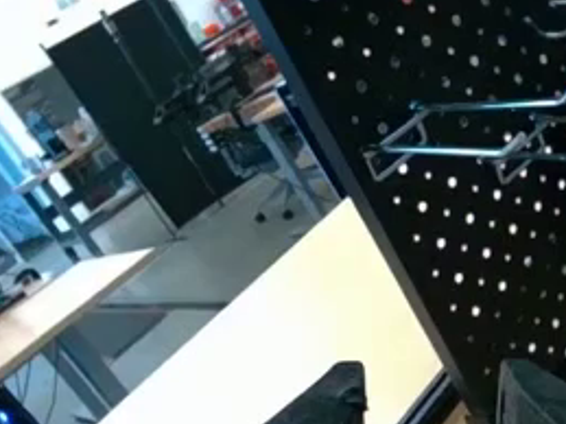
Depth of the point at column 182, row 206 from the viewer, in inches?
181

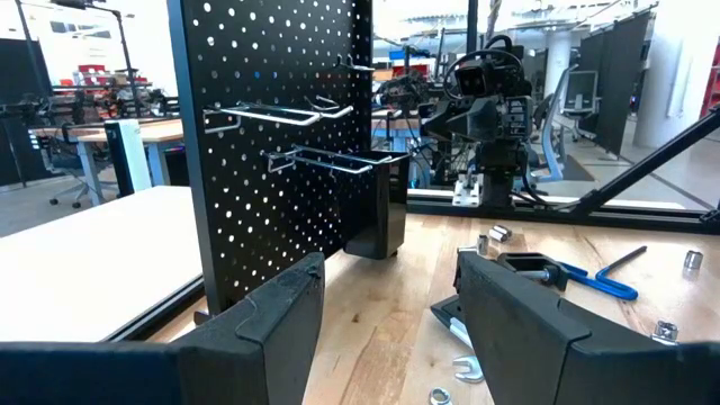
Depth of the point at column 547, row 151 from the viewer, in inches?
94

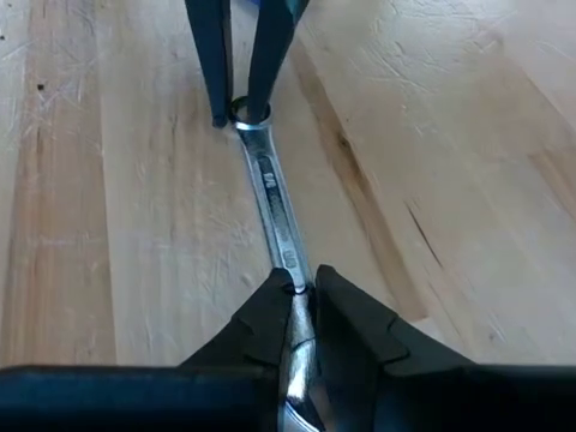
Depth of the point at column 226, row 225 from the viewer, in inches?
3

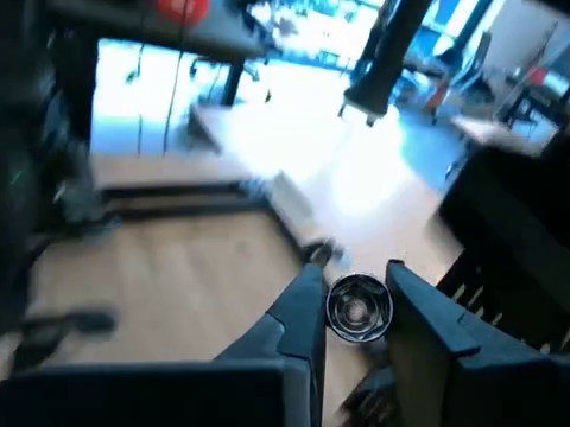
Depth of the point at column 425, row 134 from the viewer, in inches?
154

